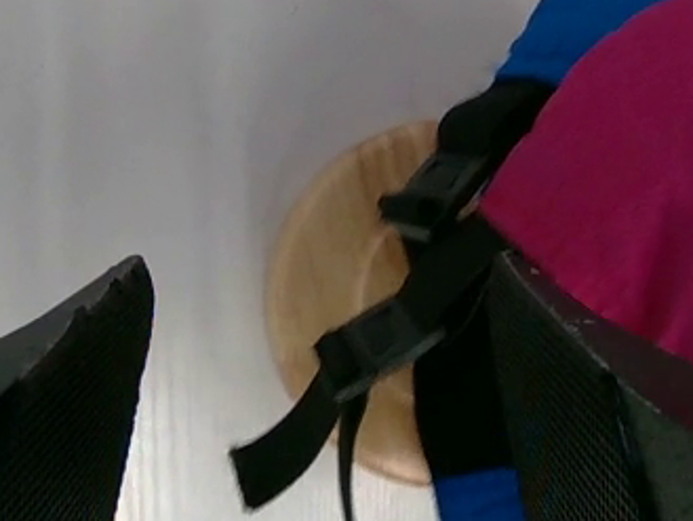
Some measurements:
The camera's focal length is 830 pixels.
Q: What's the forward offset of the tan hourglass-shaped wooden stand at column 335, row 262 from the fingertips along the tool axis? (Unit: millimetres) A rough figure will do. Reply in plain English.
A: 102 mm.
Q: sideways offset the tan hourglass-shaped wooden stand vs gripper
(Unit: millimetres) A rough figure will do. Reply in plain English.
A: Roughly 6 mm right for the tan hourglass-shaped wooden stand.
